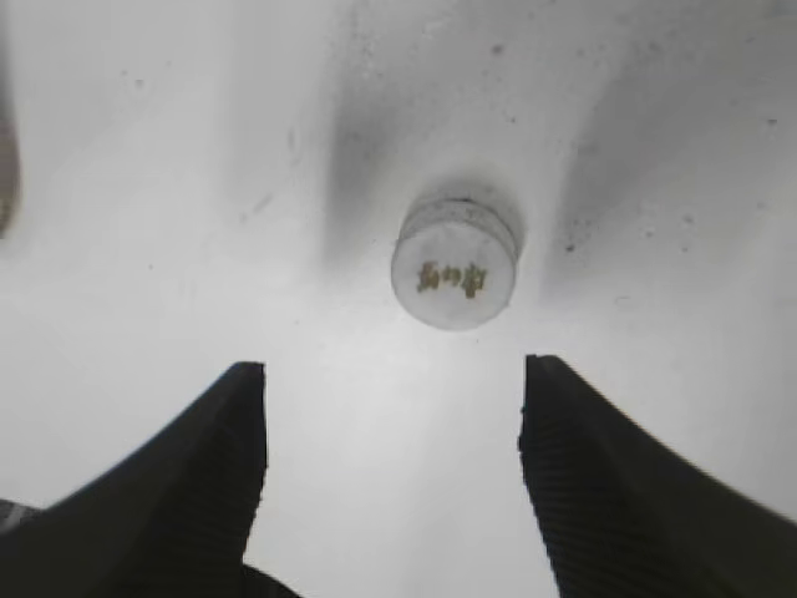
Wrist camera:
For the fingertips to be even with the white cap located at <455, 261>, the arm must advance 0.02 metres.
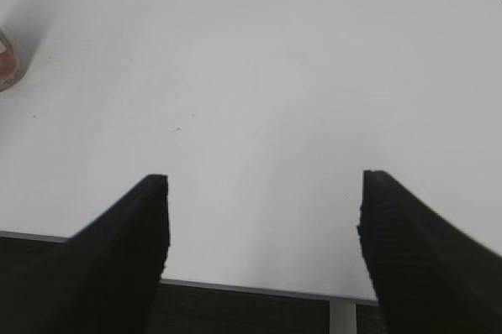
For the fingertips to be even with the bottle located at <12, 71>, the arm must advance 0.29 metres.
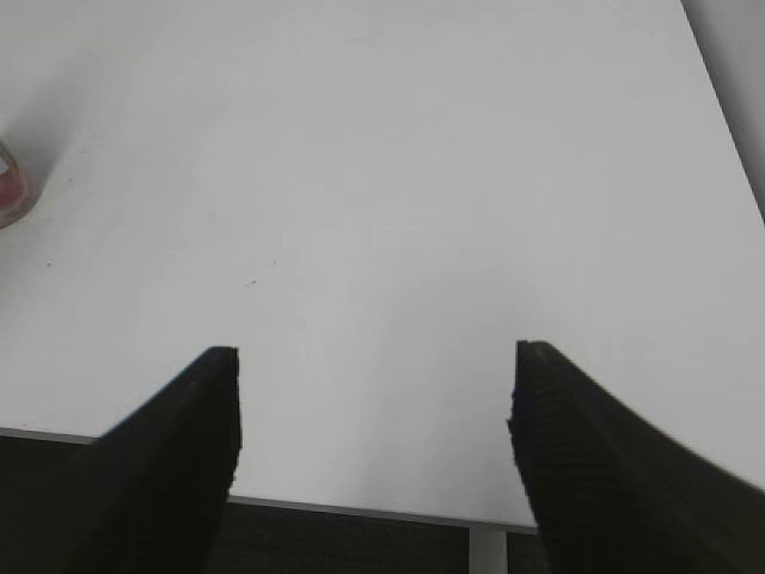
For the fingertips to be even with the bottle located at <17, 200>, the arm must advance 0.29 metres.
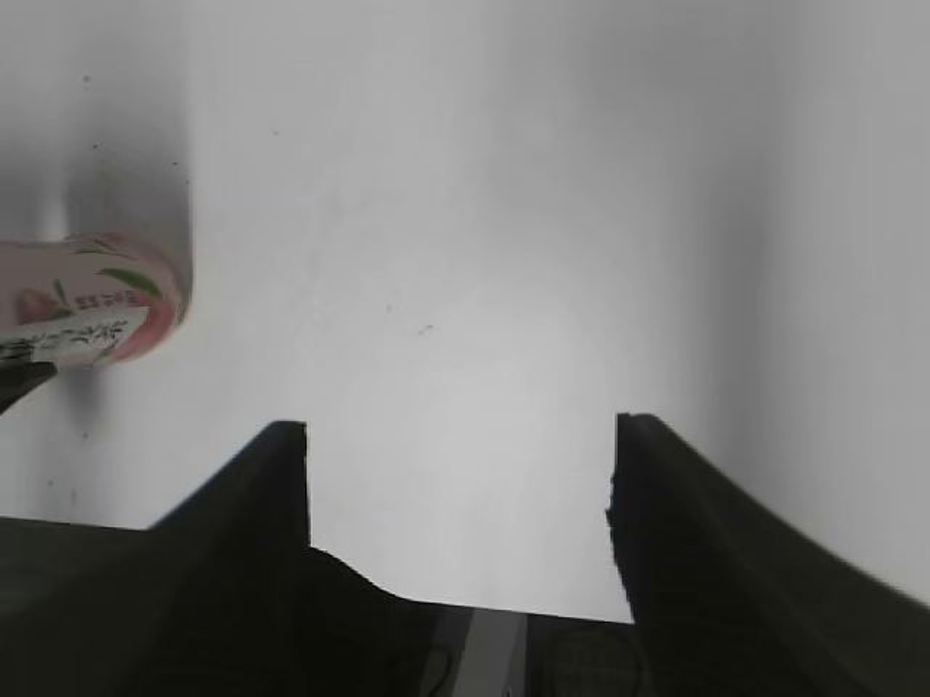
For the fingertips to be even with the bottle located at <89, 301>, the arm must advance 0.17 metres.
